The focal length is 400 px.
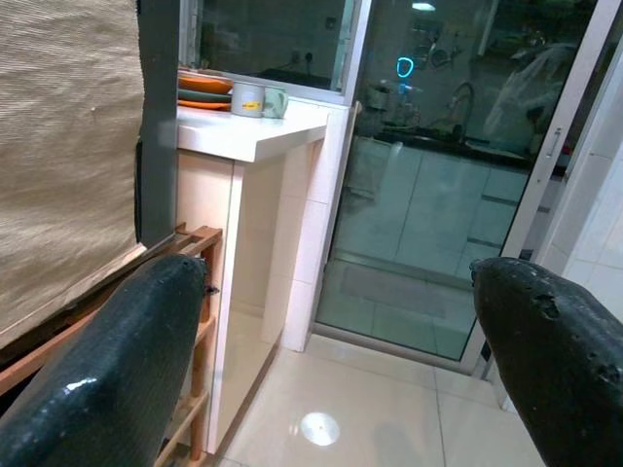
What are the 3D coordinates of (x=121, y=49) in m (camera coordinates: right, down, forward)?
(-0.178, -0.167, 0.363)

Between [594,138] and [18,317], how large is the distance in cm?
124.3

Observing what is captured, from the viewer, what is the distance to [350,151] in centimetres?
122.8

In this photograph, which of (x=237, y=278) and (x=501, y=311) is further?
(x=237, y=278)

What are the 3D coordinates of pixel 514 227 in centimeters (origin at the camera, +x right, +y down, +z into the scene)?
(60.6, -0.5, 118.2)

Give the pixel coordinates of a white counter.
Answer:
(263, 130)

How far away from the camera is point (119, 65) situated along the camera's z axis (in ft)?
1.19

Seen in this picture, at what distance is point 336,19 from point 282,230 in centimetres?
62.9

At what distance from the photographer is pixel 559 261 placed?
106.9 cm

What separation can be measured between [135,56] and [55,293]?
23.5 cm

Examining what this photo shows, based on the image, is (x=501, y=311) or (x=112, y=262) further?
(x=112, y=262)

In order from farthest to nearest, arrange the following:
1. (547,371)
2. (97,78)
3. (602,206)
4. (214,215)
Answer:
(602,206) > (214,215) > (97,78) > (547,371)

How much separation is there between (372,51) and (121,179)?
0.94 meters

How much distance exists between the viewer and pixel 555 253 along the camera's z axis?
3.574ft

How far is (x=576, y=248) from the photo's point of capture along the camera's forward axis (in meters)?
1.01

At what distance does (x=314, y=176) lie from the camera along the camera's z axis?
1.09 m

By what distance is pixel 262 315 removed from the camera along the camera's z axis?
37.75 inches

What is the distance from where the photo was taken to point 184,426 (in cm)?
73.4
